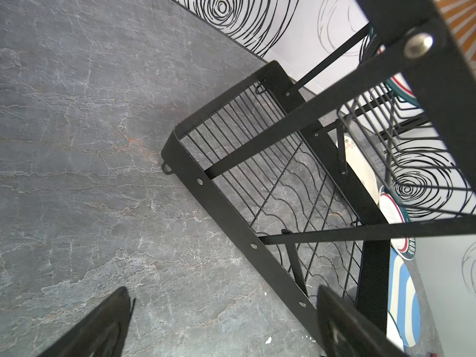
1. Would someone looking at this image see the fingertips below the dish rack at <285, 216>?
Yes
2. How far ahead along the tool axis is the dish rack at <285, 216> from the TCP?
About 8.3 in
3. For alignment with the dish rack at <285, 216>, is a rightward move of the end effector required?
Yes
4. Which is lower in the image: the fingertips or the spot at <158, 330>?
The spot at <158, 330>
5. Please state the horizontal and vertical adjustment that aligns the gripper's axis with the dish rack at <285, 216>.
Right: 4.1 in, down: 4.3 in
